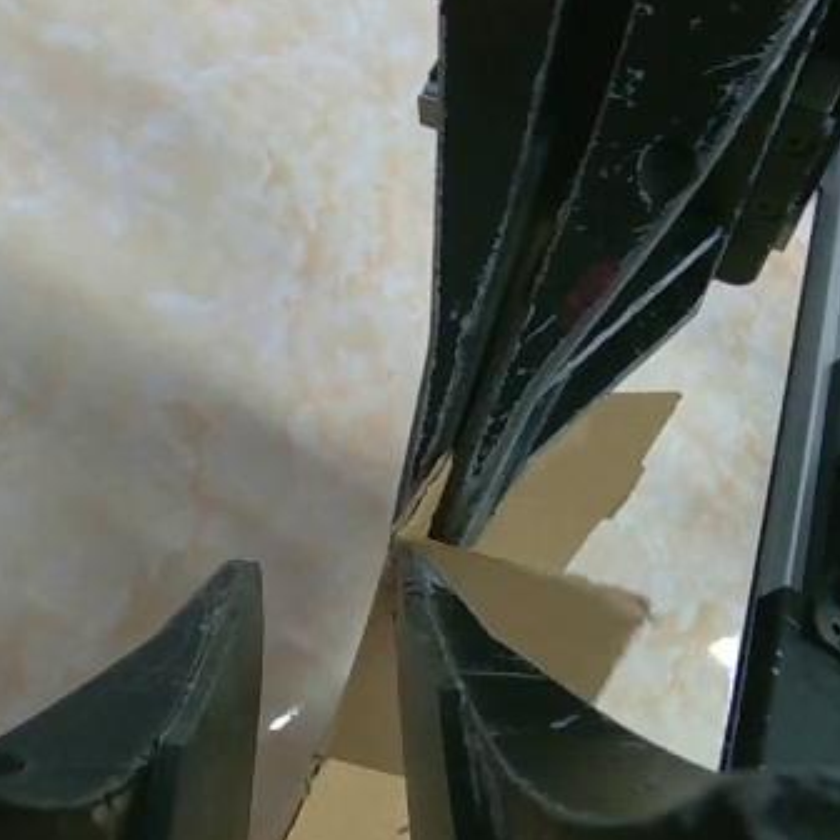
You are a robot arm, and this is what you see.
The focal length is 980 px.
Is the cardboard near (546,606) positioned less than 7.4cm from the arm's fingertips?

Yes

